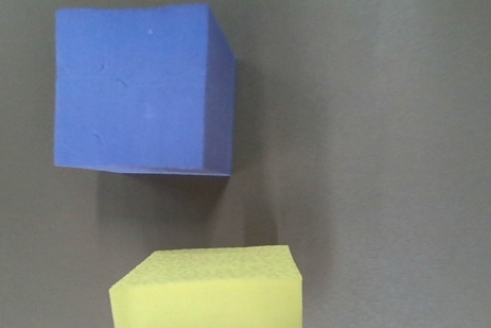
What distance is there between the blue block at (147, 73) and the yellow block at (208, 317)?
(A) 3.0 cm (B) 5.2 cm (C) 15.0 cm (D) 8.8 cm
D
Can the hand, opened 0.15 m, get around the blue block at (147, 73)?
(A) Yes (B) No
A
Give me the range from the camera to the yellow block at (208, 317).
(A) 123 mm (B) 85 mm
A
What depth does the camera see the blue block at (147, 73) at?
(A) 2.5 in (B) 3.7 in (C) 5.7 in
C
